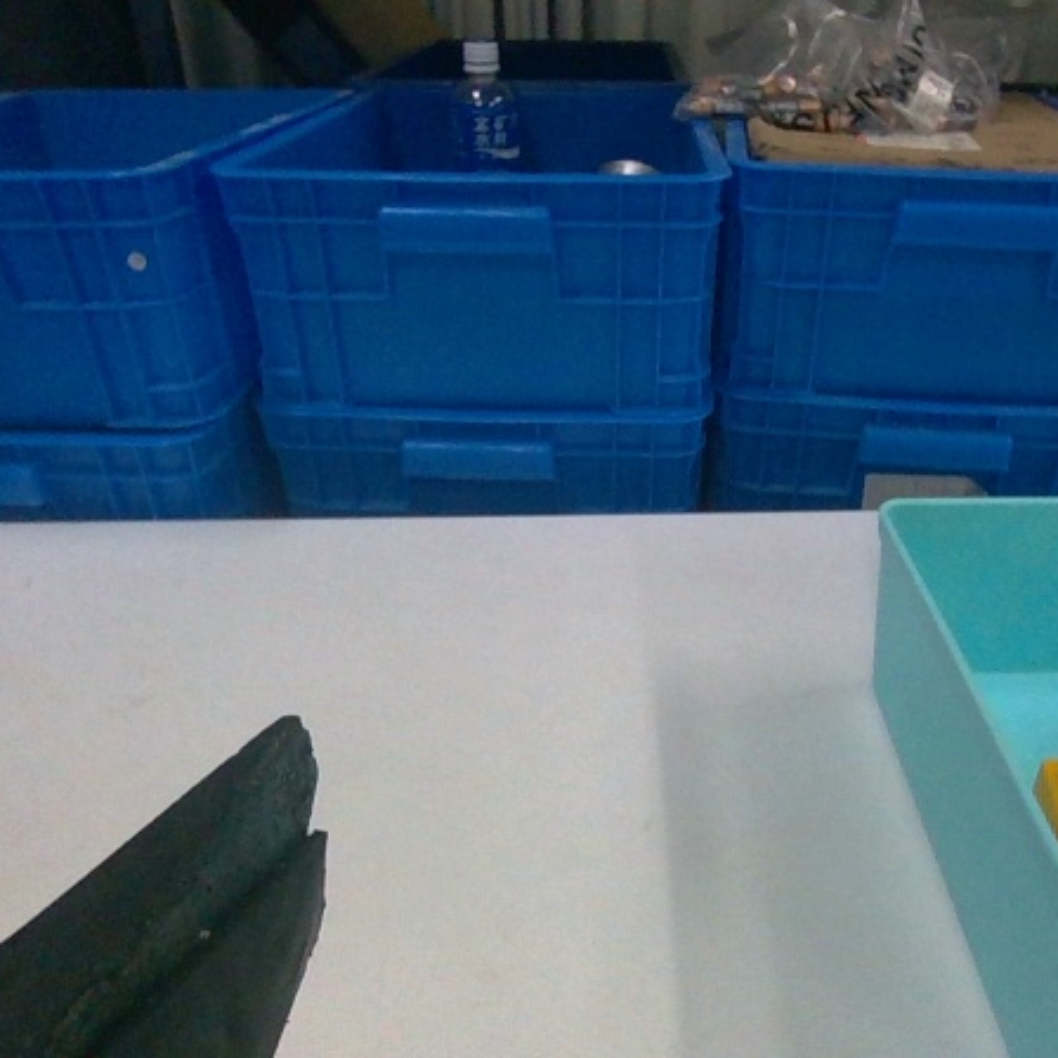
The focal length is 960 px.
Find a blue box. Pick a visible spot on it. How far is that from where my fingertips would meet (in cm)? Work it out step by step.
Where the fingertips would meet: at (713, 731), depth ≈ 10.0 cm
Blue box: at (414, 279), depth ≈ 59.9 cm
Ahead = object depth − fingertip depth = 59.9 − 10.0 = 49.9 cm
Right of the fingertips ≈ -14.4 cm
Down from the fingertips ≈ -17.0 cm
Straight-line distance = √(ahead² + right² + down²) = √(49.9² + (-14.4)² + (-17.0)²) = 54.6 cm
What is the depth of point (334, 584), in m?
0.559
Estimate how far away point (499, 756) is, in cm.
44.2
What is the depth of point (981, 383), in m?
0.670
